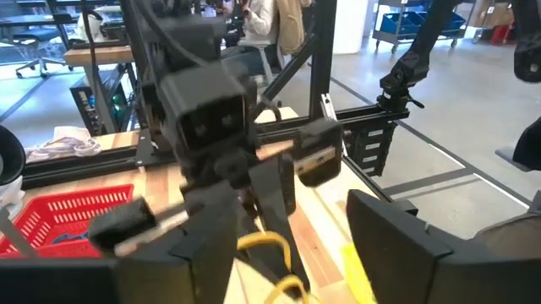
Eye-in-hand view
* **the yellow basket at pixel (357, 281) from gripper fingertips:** 0.25 meters
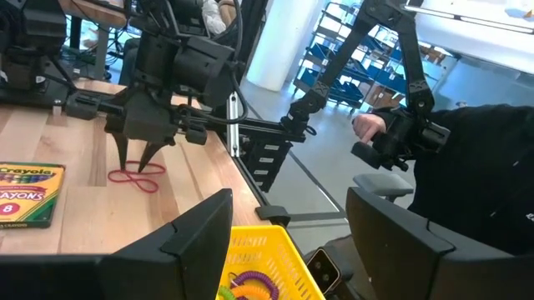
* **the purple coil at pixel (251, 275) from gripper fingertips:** 0.25 meters
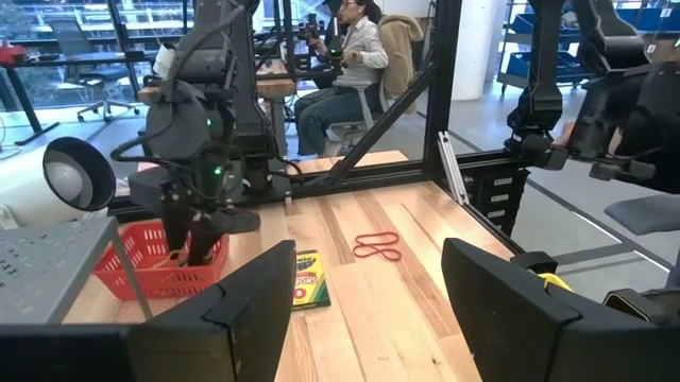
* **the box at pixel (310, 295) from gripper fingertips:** 0.35 meters
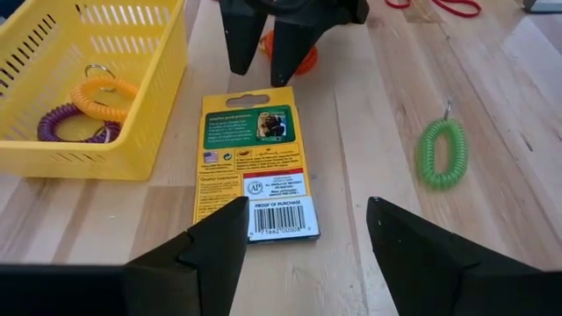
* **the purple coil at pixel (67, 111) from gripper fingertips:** 0.20 meters
